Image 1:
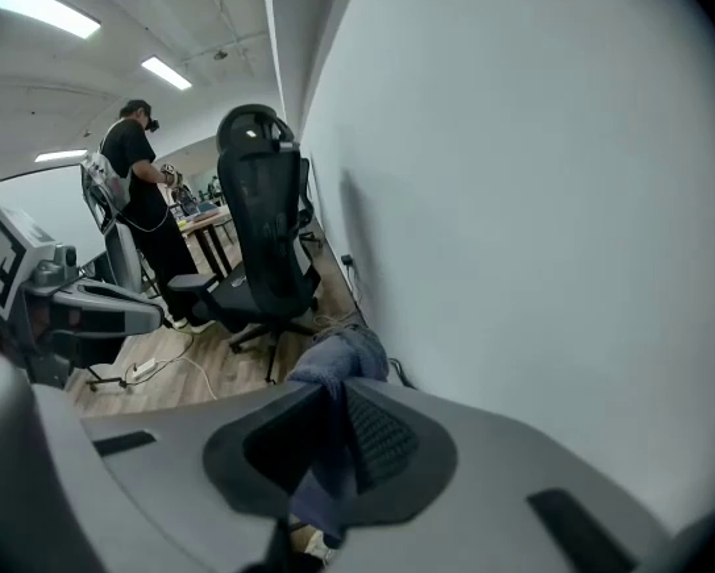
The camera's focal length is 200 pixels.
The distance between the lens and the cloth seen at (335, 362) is 11 centimeters.
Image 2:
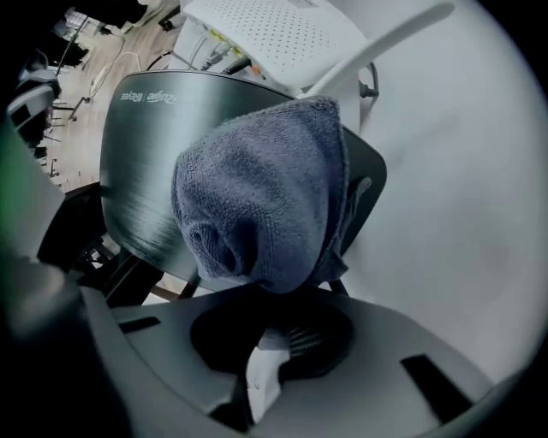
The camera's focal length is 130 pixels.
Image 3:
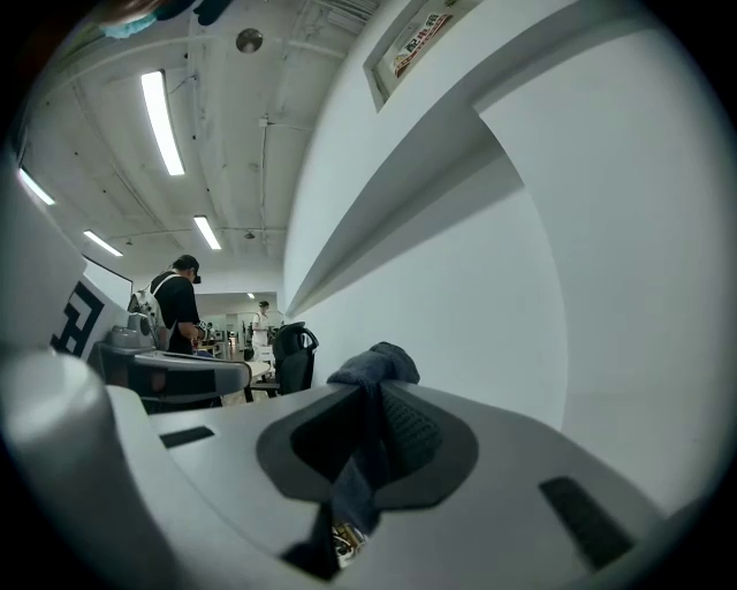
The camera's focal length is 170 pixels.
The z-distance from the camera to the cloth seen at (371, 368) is 11 centimeters.
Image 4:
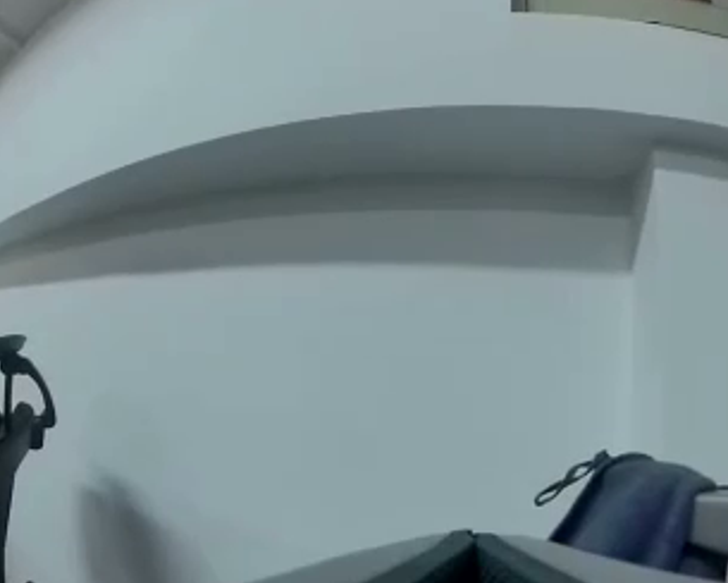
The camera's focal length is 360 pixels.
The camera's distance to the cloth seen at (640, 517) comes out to 11 centimeters.
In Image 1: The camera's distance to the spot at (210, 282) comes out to 58 centimeters.
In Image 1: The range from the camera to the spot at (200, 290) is 57 centimeters.
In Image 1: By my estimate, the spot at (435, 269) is 36 centimeters from the camera.
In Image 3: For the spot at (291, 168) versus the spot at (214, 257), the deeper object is the spot at (214, 257).
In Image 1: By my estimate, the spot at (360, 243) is 86 centimeters from the camera.
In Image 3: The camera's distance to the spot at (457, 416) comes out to 6 centimeters.
